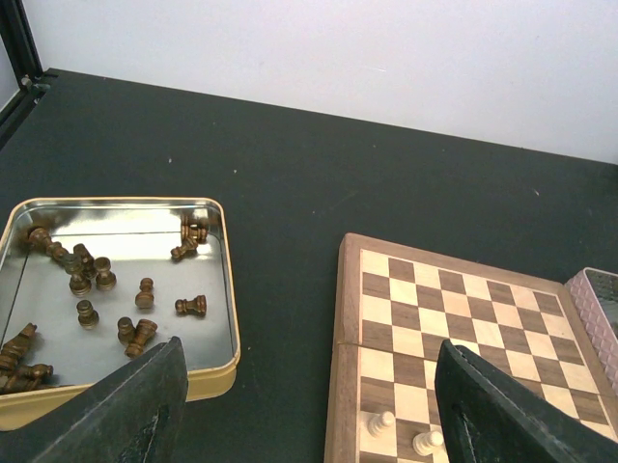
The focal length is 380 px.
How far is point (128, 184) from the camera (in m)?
0.452
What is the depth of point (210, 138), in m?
0.547
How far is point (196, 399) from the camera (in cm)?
30.9
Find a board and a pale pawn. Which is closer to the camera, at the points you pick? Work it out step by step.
Board: at (407, 299), depth ≈ 39.8 cm
Pale pawn: at (380, 422), depth ≈ 29.2 cm
Depths: 29.2 < 39.8
Closer to the camera: pale pawn
